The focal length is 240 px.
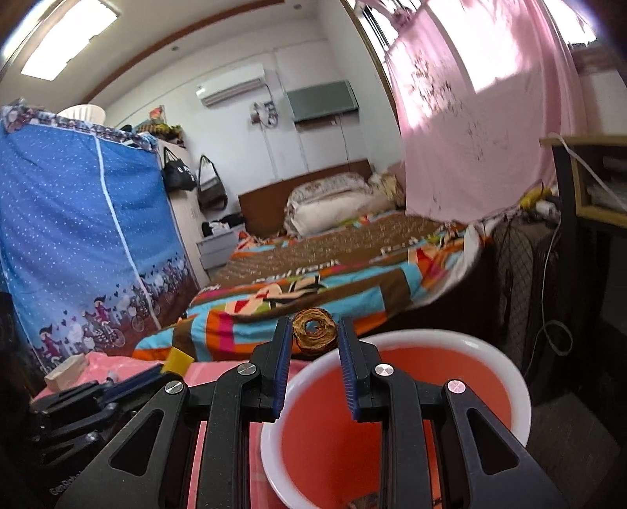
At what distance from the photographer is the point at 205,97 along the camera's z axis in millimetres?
2046

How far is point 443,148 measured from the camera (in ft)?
3.52

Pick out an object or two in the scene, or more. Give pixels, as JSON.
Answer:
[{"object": "brown ring-shaped scrap", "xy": [315, 333]}, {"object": "pale block", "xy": [64, 370]}]

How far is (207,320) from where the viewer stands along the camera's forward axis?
1.984 feet

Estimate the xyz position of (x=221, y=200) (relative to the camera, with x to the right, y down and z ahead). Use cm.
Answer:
(-96.6, -66.6, 244.7)

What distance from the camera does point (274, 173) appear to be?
2.45 m

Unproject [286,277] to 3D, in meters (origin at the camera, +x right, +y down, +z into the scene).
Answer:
(-0.103, 0.068, 1.026)

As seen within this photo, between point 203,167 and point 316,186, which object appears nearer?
point 316,186

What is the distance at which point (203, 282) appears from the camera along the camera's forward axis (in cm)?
205.3

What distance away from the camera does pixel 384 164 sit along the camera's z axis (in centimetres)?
212.6

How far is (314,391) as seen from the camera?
10.84 inches

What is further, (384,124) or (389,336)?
(384,124)

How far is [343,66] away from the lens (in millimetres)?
2015

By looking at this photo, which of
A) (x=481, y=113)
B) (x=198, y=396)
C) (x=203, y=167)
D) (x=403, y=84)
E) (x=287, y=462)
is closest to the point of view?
(x=198, y=396)

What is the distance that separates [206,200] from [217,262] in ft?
2.44

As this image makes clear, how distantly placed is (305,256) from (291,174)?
1.46 metres

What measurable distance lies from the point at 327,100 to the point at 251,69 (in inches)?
37.05

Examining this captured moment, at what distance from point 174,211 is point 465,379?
7.107 ft
